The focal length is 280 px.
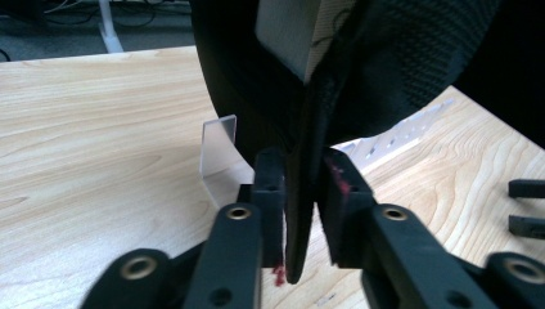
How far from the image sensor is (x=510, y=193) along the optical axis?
34.1cm

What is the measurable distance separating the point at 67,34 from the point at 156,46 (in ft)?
1.331

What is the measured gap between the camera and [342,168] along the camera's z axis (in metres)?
0.090

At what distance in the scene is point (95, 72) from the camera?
0.310 metres

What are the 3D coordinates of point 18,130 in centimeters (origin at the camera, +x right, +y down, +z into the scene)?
(-22.0, -2.1, 24.0)

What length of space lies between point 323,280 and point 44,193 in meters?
0.224

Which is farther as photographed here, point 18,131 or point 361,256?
point 18,131

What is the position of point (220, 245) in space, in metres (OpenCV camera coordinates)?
(-0.011, 0.020, 0.060)

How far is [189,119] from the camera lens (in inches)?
11.75

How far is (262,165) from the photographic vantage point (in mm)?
94

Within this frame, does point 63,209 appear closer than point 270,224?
No

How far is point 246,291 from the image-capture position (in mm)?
49

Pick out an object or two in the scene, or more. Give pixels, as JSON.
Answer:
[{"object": "clear plastic stand", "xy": [219, 151]}]

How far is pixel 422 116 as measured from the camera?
301 mm

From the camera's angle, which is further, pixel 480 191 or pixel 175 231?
pixel 480 191

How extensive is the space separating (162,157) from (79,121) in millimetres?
88

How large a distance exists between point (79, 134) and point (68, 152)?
2.2 centimetres

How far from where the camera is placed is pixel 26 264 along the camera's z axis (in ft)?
0.587
